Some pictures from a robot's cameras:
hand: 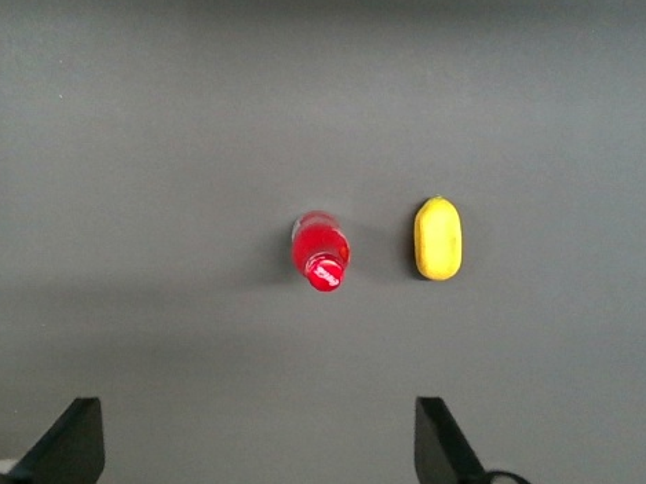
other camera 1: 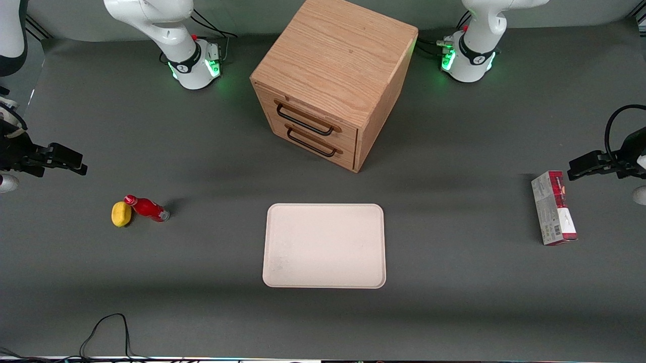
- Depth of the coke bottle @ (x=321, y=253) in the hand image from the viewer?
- 41.6cm
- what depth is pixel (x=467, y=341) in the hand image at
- 62.2cm
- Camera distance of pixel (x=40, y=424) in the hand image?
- 60.3cm
